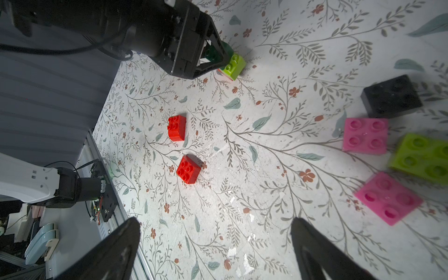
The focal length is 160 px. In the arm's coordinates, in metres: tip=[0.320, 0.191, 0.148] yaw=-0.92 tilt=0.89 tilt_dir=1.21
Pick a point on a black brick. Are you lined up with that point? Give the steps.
Black brick: at (391, 96)
Going straight down, the gripper lands at: (275, 203)
Offset right in the picture ≈ 0.121 m
Offset up in the picture ≈ 0.100 m
Picture right, in the arm's axes = (cos(yaw), sin(yaw)) = (cos(-0.92), sin(-0.92)) = (0.606, -0.796)
Picture up, in the arm's axes = (-sin(yaw), cos(yaw)) = (0.796, 0.606)
Move = offset right · picture right + offset up · picture up = 0.121 · (0.606, -0.796) + 0.100 · (0.796, 0.606) = (0.153, -0.036) m
New position = tip + move = (0.320, 0.191) + (0.153, -0.036) = (0.473, 0.155) m
Length of the move = √(0.153² + (-0.036)²) = 0.157 m
Lined up (within 0.02 m)? 0.157 ≥ 0.02, so no
